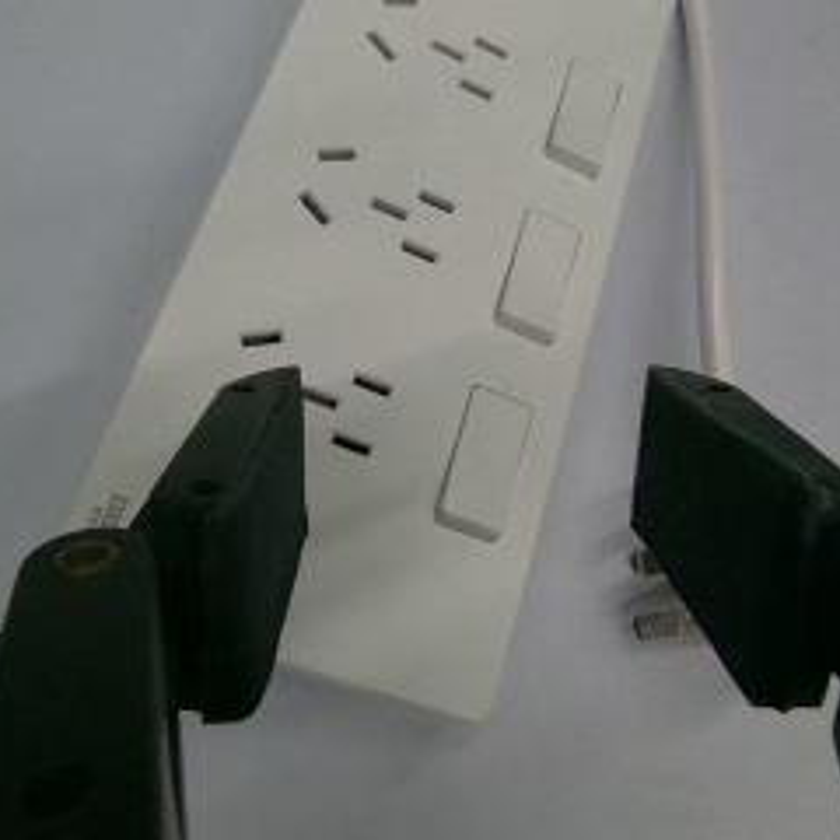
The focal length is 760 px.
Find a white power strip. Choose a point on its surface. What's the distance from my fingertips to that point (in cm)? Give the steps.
Where the fingertips would meet: at (485, 470), depth ≈ 11.4 cm
White power strip: at (397, 260), depth ≈ 15.8 cm
Ahead = object depth - fingertip depth = 15.8 - 11.4 = 4.4 cm
Right of the fingertips ≈ -1.4 cm
Down from the fingertips ≈ -4.1 cm
Distance = √(ahead² + right² + down²) = √(4.4² + (-1.4)² + (-4.1)²) = 6.2 cm
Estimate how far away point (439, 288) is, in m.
0.159
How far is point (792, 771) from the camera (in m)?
0.185
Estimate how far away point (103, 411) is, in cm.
15.9
